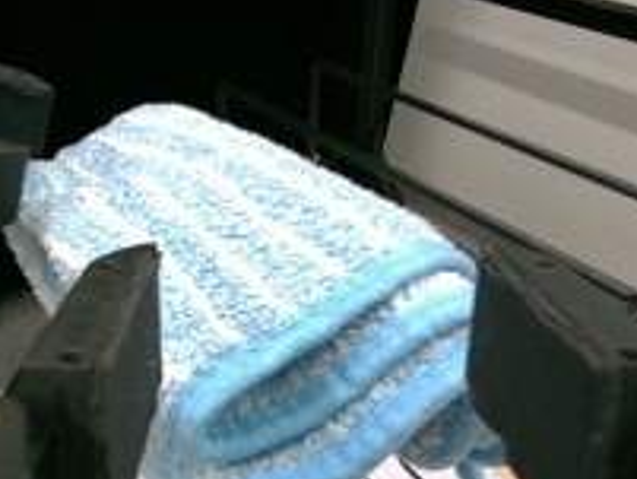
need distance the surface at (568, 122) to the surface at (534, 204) I'd say 212 millimeters.
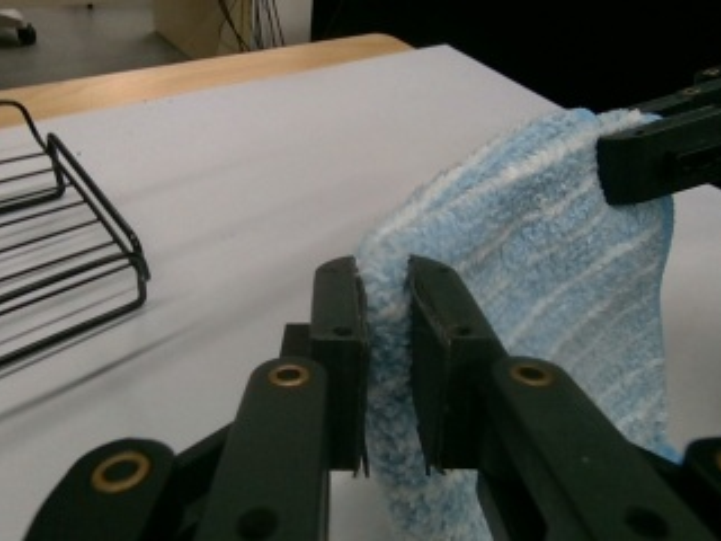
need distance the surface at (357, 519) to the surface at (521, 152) I'd say 151 millimeters.
